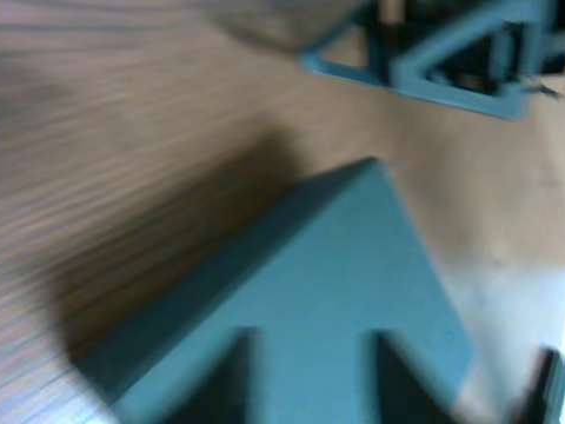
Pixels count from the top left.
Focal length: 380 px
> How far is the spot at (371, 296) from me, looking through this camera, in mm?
232 millimetres.
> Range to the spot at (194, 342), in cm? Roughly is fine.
16 centimetres.
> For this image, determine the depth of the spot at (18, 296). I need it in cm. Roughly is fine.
20 centimetres.
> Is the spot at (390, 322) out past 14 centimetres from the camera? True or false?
True.
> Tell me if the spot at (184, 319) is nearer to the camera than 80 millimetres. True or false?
False.
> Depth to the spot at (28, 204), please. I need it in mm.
209 millimetres.
